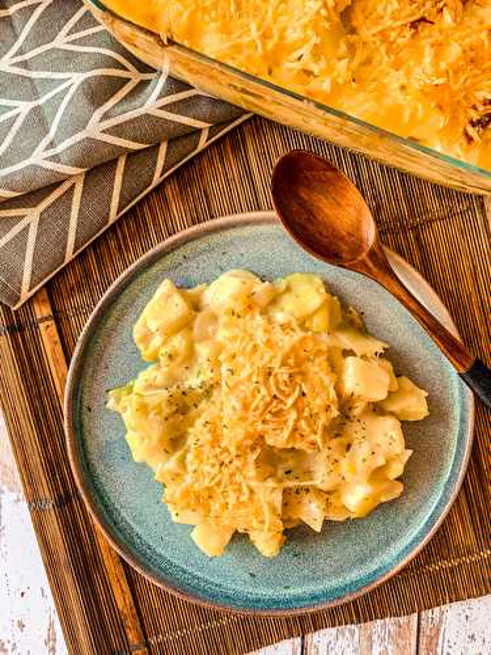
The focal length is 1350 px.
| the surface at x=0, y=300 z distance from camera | 72.6 cm. |
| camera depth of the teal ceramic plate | 71.2 cm. |
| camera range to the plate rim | 71.5 cm. |
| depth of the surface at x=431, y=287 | 68.9 cm. |
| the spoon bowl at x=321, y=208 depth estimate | 67.9 cm. |
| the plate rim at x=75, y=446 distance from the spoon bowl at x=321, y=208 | 18.1 cm. |
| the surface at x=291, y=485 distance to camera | 68.7 cm. |
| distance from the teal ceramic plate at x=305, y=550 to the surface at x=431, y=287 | 15.4 cm. |
